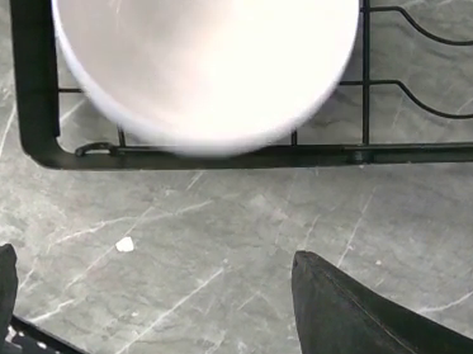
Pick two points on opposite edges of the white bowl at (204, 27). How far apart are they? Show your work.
True size ≈ 12.0 cm
Edges: (56, 22), (356, 22)
Size in the image = 356 - 56 = 300 px
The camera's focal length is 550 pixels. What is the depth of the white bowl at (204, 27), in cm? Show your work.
Depth = focal length × true size / size in the image = 550 × 12.0 / 300 = 22.0 cm
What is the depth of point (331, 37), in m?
0.22
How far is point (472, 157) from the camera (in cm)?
25.6
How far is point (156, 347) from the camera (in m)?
0.33
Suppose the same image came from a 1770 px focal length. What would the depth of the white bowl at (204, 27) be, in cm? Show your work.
Depth = focal length × true size / size in the image = 1770 × 12.0 / 300 = 70.8 cm
